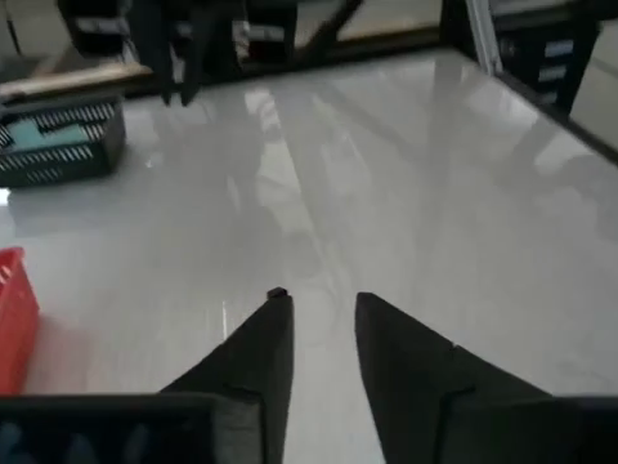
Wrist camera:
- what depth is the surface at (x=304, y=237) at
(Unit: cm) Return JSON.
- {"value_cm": 35.7}
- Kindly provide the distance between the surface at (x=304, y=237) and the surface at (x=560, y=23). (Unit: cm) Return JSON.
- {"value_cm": 57.5}
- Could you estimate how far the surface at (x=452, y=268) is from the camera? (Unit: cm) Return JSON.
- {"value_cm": 31.9}
